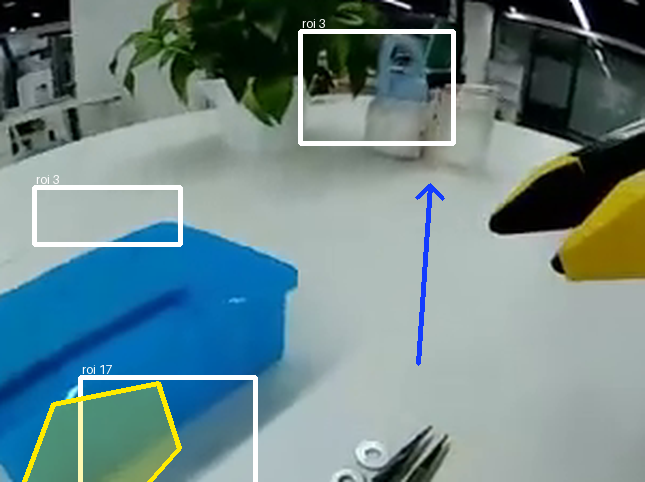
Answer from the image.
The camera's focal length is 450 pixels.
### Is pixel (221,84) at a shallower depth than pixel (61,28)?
Yep

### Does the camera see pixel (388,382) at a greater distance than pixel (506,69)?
Nope

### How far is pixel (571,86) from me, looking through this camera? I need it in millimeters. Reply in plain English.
Pixel (571,86) appears at a camera distance of 4959 millimeters.

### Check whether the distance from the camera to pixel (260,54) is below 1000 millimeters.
Yep

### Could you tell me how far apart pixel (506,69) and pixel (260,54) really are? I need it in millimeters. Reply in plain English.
The straight-line distance between pixel (506,69) and pixel (260,54) is 5853 millimeters.

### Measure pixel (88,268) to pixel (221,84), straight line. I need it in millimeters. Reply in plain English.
The distance separating pixel (88,268) and pixel (221,84) is roughly 488 millimeters.

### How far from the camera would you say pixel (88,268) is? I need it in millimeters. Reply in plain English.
The distance from the camera to pixel (88,268) is 248 millimeters.

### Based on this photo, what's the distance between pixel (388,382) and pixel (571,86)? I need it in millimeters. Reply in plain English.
The real-world distance between pixel (388,382) and pixel (571,86) is approximately 6070 millimeters.

